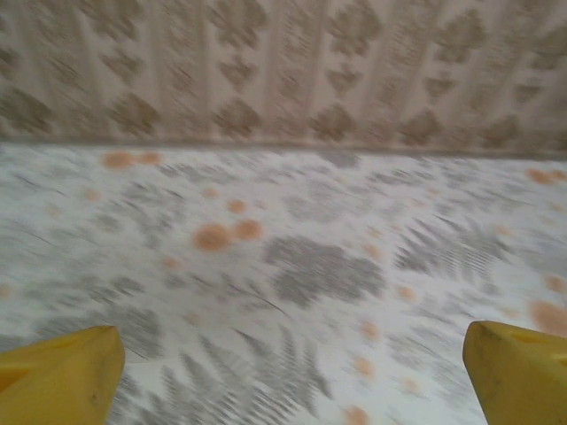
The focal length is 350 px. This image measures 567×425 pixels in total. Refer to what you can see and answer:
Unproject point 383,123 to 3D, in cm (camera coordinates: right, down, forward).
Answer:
(14.8, -13.7, 52.7)

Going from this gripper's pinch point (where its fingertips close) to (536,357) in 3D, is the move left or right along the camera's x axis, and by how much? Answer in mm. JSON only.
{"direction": "right", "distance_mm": 49}

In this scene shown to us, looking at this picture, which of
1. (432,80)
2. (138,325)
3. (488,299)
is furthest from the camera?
(432,80)

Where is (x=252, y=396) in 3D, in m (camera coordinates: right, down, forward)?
(-0.027, 0.147, 0.276)

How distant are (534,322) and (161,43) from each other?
1.703 feet

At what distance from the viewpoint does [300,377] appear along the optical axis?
0.29 metres

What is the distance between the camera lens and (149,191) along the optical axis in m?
0.42

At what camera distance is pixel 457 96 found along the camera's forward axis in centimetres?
50.4

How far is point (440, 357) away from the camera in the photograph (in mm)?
315

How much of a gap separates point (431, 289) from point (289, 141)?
0.30 m

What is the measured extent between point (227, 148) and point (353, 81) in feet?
0.65

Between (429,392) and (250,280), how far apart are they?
0.620 ft

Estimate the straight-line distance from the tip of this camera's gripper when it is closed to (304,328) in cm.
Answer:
23.8

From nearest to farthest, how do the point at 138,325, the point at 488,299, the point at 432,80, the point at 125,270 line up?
the point at 138,325
the point at 125,270
the point at 488,299
the point at 432,80

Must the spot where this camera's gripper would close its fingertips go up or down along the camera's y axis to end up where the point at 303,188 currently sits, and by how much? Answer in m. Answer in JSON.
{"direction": "up", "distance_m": 0.067}

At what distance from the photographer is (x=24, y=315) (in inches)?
11.78

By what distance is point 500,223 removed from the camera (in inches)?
17.54

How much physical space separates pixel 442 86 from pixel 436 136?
8.8 cm

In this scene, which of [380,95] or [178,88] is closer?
[178,88]

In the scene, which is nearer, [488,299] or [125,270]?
[125,270]

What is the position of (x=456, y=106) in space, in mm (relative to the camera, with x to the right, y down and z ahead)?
(257, -160, 516)

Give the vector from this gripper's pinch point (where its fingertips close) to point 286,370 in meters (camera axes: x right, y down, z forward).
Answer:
(-0.002, 0.100, 0.198)

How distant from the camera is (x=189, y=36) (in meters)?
0.41

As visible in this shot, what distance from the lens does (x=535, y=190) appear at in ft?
1.65

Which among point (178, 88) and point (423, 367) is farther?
point (178, 88)

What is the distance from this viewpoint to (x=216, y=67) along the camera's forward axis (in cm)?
44.2

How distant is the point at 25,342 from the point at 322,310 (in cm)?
25.8
